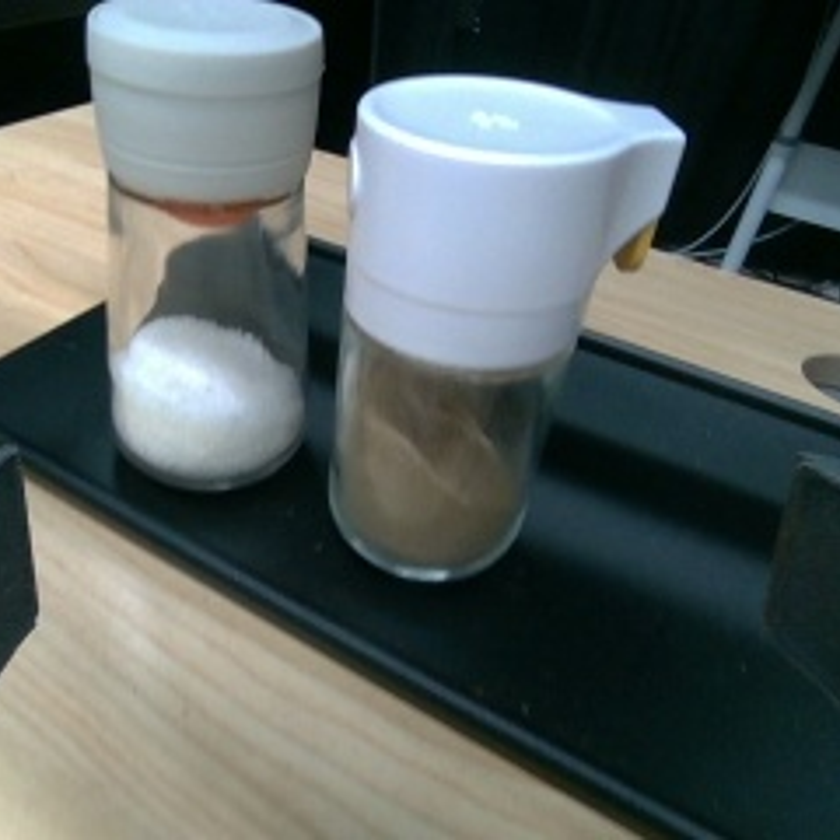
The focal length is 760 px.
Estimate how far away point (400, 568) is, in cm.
21.8
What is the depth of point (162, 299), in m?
0.205
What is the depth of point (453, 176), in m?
0.148
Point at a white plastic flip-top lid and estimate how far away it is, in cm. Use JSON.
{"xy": [208, 64], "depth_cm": 16.5}
